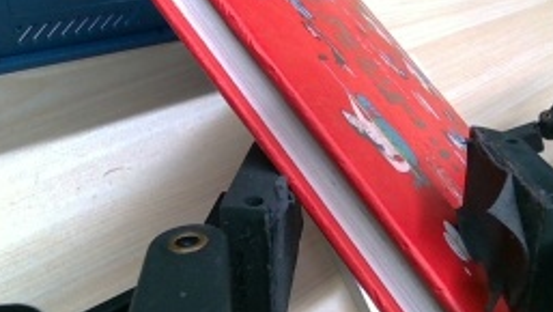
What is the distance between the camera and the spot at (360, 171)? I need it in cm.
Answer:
around 8.4 centimeters
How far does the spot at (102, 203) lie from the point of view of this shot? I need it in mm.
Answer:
around 233 millimeters
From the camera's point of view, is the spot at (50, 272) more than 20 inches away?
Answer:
no
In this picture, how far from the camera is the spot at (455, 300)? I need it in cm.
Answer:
around 7.5 centimeters
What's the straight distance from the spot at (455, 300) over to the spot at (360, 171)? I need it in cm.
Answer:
around 2.7 centimeters
